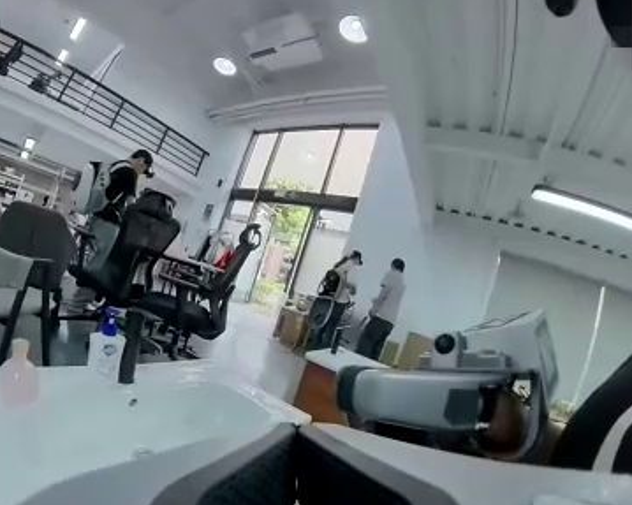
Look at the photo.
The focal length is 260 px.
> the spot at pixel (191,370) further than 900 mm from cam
No.
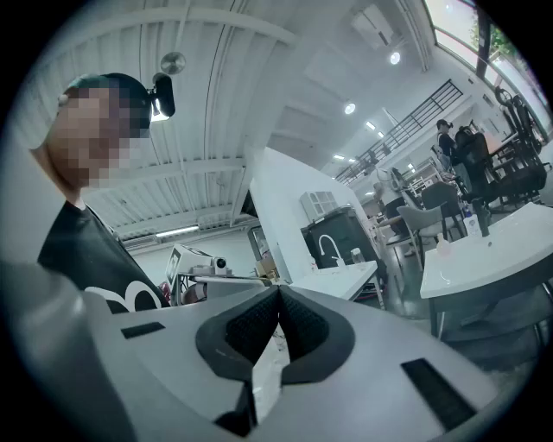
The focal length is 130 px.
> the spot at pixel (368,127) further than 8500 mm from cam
No.
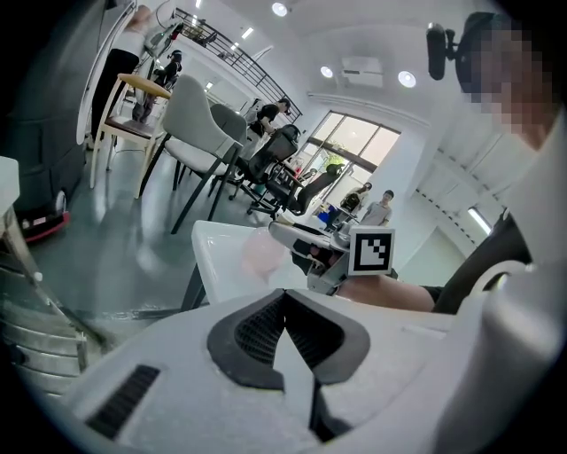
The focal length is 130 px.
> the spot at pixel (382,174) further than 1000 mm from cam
Yes.
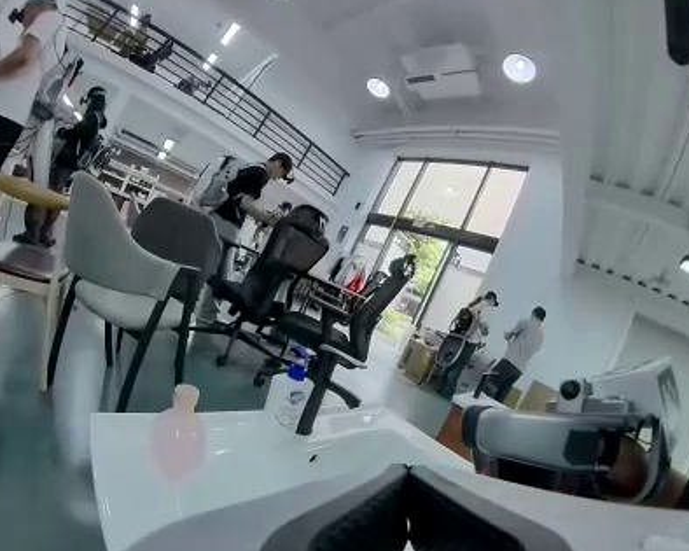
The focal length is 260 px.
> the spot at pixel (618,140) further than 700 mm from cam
Yes.
